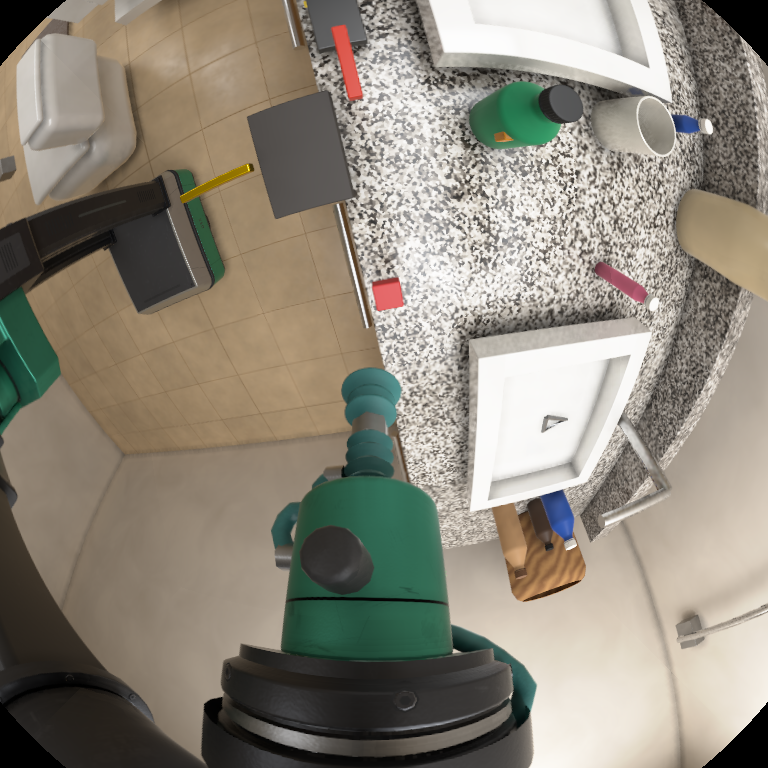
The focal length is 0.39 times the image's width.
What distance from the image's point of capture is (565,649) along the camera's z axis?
70.4cm

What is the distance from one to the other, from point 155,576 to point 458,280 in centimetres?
215.9

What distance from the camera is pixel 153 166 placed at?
828 mm

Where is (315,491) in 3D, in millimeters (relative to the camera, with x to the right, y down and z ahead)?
(-17, 27, 71)

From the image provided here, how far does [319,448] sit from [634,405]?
66.13 inches

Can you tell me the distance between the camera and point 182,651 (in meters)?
0.846

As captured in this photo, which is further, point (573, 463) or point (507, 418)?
point (573, 463)

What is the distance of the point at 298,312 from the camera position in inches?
54.50

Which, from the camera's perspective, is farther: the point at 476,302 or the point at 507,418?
the point at 507,418

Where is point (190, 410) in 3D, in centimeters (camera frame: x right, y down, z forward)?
(-133.4, 18.3, 177.1)

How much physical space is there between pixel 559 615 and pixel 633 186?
1421mm

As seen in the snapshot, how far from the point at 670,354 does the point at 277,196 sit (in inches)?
31.65

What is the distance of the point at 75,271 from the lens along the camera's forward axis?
1044 mm

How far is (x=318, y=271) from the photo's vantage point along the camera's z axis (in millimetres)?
1261

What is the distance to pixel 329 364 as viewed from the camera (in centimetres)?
158.4

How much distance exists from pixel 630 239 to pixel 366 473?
535 millimetres

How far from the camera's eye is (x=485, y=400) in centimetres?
42.0

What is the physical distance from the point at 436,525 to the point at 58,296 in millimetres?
2537

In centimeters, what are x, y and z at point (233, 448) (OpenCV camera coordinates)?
(-109.8, 47.1, 197.1)

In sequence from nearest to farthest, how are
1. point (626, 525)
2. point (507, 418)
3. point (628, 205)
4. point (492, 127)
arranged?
point (492, 127), point (628, 205), point (507, 418), point (626, 525)

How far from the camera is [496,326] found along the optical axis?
434 mm

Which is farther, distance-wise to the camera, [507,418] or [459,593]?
[459,593]

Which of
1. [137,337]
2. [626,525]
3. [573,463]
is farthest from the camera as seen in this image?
[137,337]
